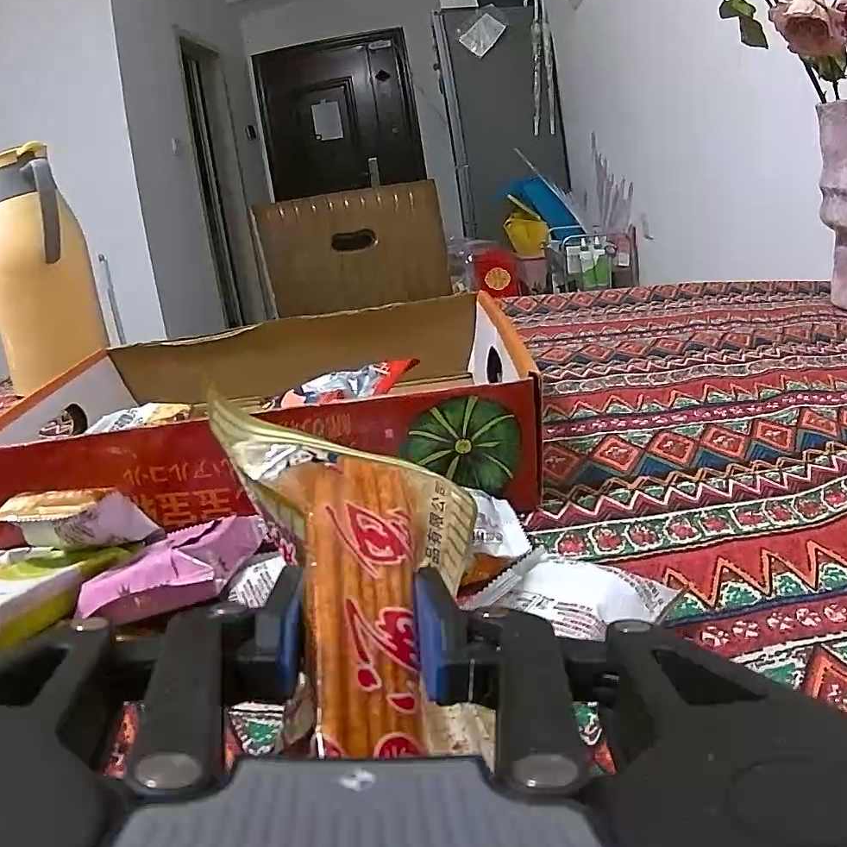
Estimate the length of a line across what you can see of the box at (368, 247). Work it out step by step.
Actual size ≈ 38.0 cm
Edges: (263, 263), (444, 236)
Size in pixels = √((444 − 263)² + (263 − 236)²) = 183 px
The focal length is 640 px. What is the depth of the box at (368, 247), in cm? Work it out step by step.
Distance from the camera = focal length × actual size / size in pixels = 640 × 38.0 / 183 = 132.9 cm
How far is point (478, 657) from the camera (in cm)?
9.3
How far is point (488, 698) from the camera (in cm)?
9.2
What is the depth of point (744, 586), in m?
0.22
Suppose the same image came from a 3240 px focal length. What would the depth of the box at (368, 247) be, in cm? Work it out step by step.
Distance from the camera = focal length × actual size / size in pixels = 3240 × 38.0 / 183 = 672.8 cm
